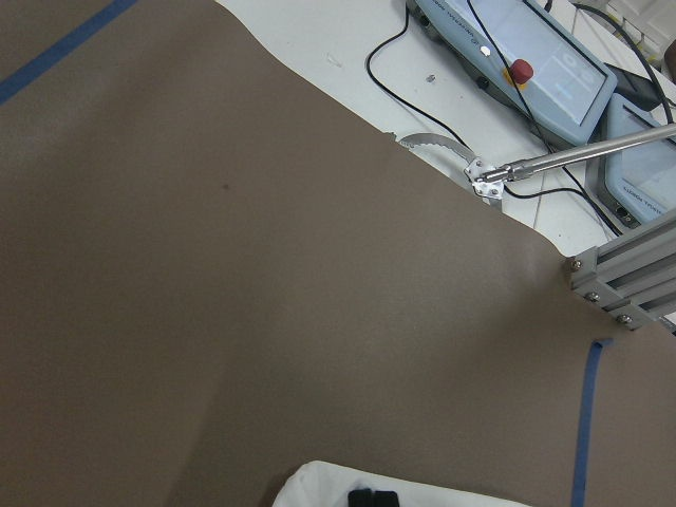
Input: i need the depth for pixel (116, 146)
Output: 10.5 in
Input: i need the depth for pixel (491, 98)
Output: 24.6 in
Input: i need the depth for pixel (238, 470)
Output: 8.8 in
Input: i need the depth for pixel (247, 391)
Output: 9.5 in
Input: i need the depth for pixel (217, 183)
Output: 11.2 in
